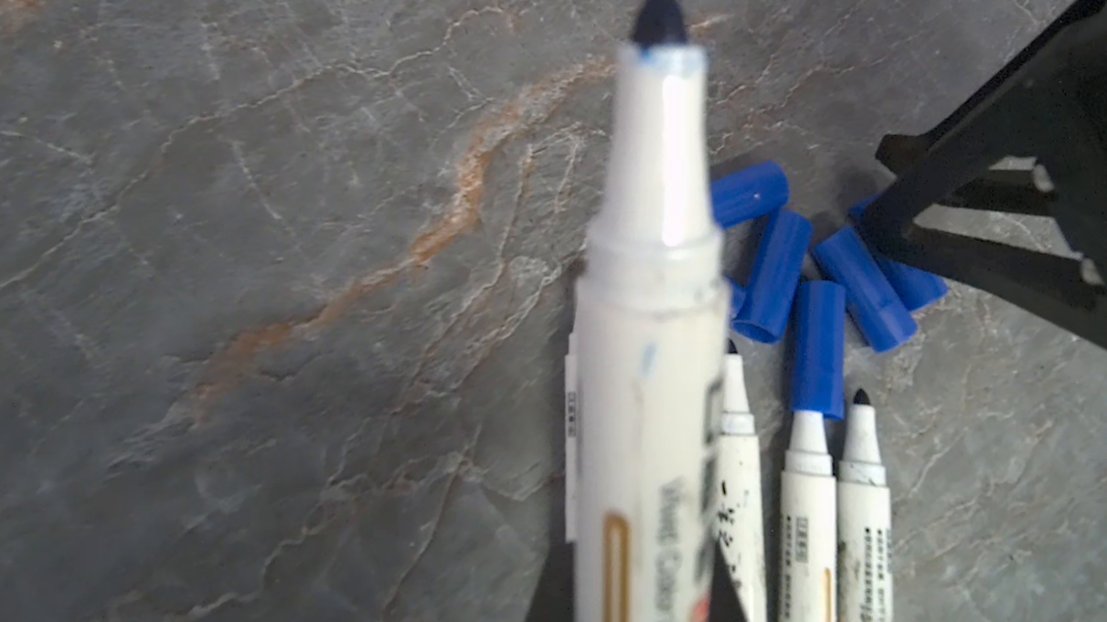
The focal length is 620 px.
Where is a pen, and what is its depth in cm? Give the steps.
Pixel: (648, 413)
Endpoints: (570, 383), (716, 392)
Apparent size = sqrt((716 - 570)^2 + (392 - 383)^2) = 146 px
Actual size ≈ 1.3 cm
Distance = focal length * actual size / apparent size = 620 * 1.3 / 146 = 5.5 cm
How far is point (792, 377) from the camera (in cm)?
17.4
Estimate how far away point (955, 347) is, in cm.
19.2
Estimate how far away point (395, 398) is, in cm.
14.7
